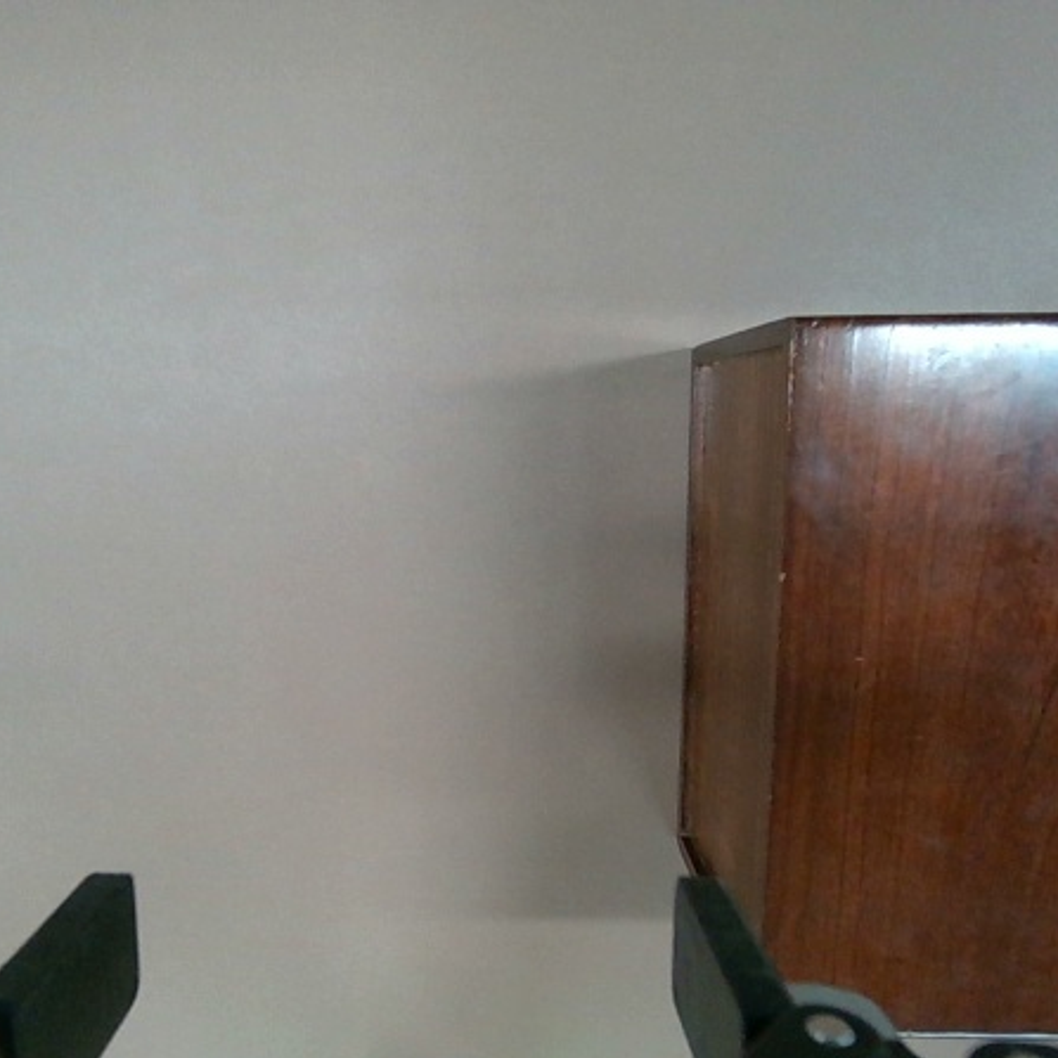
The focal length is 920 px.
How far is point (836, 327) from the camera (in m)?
0.390
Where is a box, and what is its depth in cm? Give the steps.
Location: (978, 689)
Endpoints: (945, 318), (945, 1028)
Apparent size = 1028 − 318 = 710 px
Physical size ≈ 33.7 cm
Distance from the camera = focal length × physical size ÷ apparent size = 920 × 33.7 ÷ 710 = 43.7 cm
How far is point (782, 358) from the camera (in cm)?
40.7
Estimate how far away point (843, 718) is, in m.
0.419
